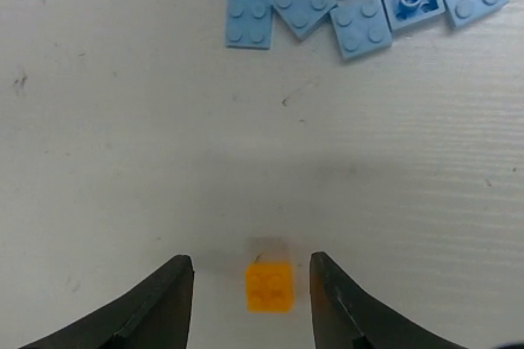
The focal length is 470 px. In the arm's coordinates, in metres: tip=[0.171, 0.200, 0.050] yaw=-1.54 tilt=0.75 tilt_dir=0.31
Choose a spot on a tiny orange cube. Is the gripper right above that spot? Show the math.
Tiny orange cube: at (268, 279)
Spot straight below the gripper: (273, 241)
Error right in the image ≈ 0.001 m
Error up in the image ≈ -0.012 m
Image right, in the arm's axes = (cos(yaw), sin(yaw)) = (cos(-1.54), sin(-1.54)) = (0.031, -1.000)
Image up, in the arm's axes = (-sin(yaw), cos(yaw)) = (1.000, 0.031)
Move = error right * image right + error up * image up = 0.001 * (0.031, -1.000) + (-0.012) * (1.000, 0.031) = (-0.012, -0.001) m
Target = tip + move = (0.171, 0.200) + (-0.012, -0.001) = (0.159, 0.199) m
Length of the move = sqrt((-0.012)^2 + (-0.001)^2) = 0.012 m
Lined up (within 0.02 m)? 0.012 < 0.02, so yes
